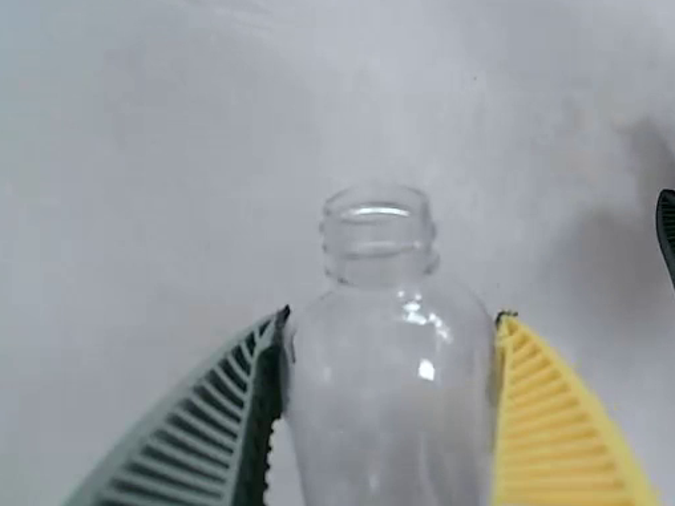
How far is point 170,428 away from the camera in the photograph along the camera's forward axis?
0.316 ft

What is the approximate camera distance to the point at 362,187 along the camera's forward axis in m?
0.270

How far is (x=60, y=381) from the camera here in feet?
0.995

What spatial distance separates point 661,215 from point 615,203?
0.108 feet

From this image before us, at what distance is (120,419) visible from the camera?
0.296 m

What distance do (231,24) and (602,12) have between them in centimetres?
16.7

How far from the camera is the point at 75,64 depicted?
30.3 centimetres

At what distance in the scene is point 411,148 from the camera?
0.265 m

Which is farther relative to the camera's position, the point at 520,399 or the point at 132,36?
the point at 132,36

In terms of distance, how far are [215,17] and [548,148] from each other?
16.7 centimetres

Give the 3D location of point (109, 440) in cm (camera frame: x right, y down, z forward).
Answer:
(-11.0, 9.0, 29.7)

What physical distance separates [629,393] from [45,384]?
10.68 inches

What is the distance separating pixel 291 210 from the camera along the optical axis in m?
0.278

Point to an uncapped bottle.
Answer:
(385, 415)

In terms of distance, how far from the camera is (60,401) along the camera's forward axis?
303mm

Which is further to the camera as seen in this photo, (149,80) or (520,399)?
(149,80)

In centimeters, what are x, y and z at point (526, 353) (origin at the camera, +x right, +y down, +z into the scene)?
(3.6, 1.9, 11.4)
